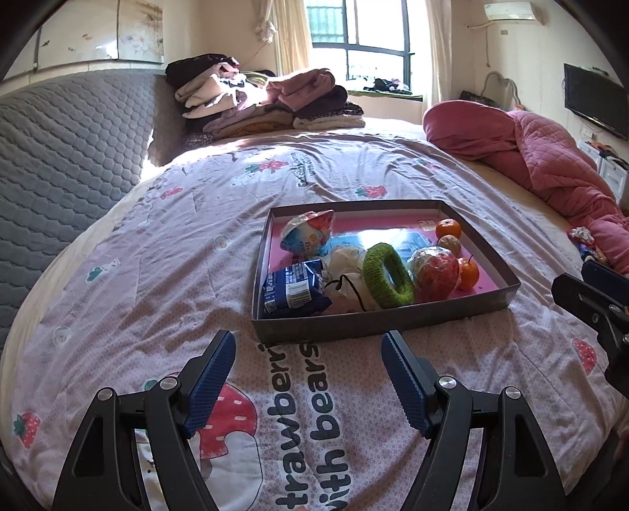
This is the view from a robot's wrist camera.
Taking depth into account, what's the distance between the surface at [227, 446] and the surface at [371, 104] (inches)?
122 in

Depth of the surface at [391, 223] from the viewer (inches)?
15 in

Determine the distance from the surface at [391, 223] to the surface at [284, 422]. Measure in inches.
13 in

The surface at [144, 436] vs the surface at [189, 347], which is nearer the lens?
the surface at [144, 436]

